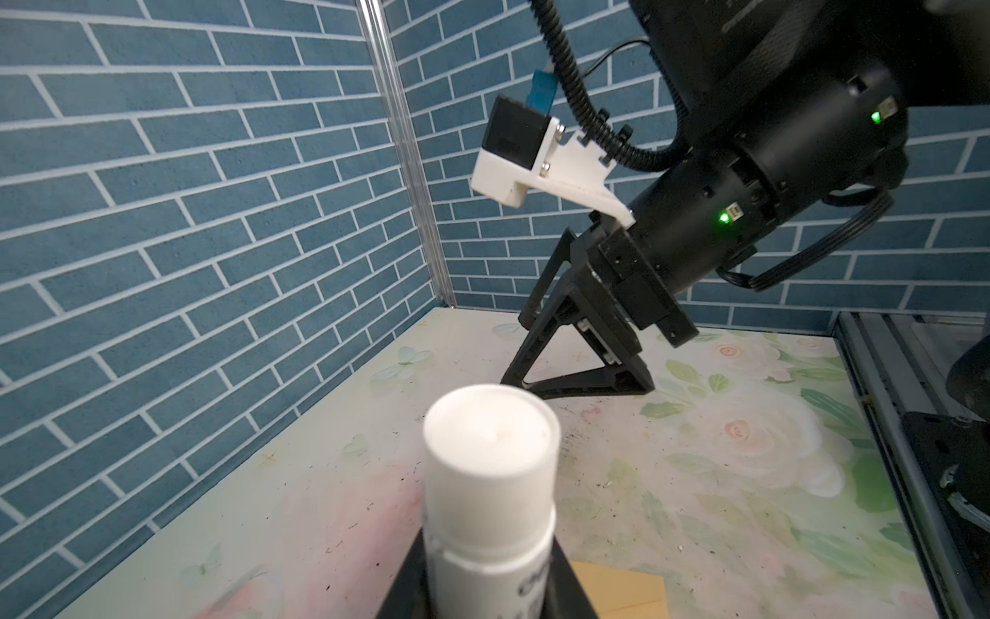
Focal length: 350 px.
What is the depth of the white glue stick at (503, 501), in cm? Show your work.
Real size ≈ 2.2 cm
Endpoints: (424, 501), (553, 502)
Size in pixels = √((553 − 424)² + (502 − 501)²) = 129 px
Distance = focal length × real size / size in pixels = 350 × 2.2 / 129 = 6.0 cm
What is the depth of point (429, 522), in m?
0.062
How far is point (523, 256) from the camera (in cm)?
73.2
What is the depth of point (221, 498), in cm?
46.8
